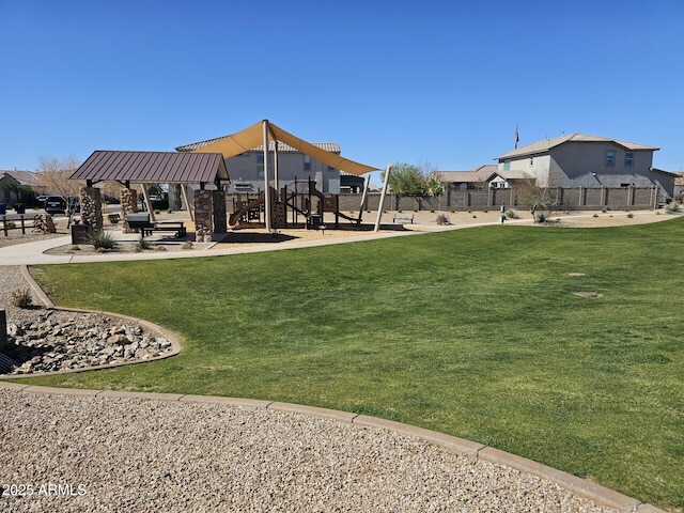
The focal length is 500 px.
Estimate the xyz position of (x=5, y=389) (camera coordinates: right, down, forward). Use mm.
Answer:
(-4461, 1766, 6586)

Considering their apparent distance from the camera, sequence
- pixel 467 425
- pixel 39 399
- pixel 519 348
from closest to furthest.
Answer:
pixel 467 425 → pixel 39 399 → pixel 519 348

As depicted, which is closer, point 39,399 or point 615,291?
point 39,399

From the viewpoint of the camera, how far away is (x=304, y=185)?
2114 inches

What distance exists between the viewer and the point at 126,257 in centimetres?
1833

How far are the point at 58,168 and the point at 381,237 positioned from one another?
178 feet

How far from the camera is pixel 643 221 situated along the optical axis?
37156 millimetres

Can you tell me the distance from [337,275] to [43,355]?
358 inches

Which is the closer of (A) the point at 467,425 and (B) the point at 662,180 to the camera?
(A) the point at 467,425

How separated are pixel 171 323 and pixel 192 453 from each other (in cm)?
704

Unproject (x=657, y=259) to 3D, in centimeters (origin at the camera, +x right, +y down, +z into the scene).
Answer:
(1162, 10, 1827)

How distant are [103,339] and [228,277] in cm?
547

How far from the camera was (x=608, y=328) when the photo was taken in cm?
898

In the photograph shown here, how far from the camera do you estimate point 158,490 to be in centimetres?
417

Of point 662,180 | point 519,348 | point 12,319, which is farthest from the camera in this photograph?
point 662,180

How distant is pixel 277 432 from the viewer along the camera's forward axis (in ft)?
16.7

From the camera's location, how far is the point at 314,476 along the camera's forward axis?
4273 mm

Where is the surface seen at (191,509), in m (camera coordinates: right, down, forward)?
(-1.18, 1.98, 3.90)

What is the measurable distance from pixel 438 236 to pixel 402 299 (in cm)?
1448

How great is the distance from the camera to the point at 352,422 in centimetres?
523

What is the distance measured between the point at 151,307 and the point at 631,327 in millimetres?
10692

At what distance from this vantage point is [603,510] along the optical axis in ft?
12.0

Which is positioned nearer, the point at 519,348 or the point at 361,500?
the point at 361,500
